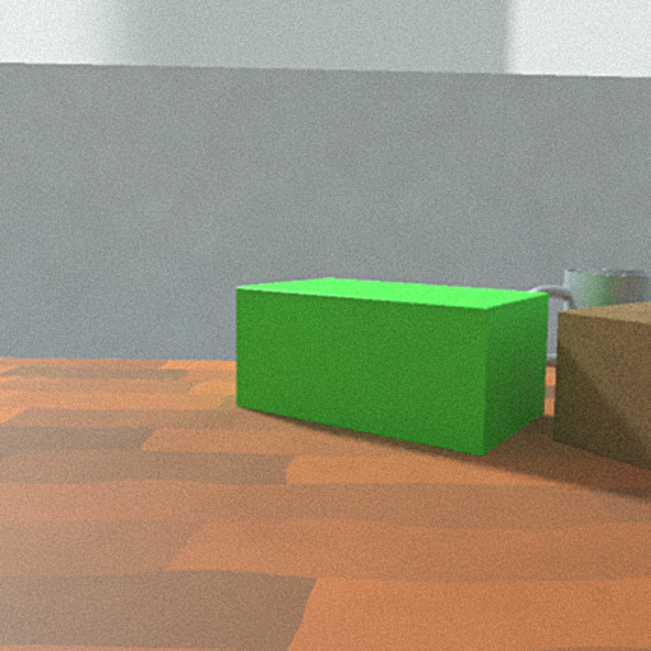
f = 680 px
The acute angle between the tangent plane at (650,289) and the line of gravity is 0°.
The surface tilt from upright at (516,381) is 0°.
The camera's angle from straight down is 82°.
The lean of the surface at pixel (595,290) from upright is 1°.
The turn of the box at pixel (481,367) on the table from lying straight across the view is 36°.
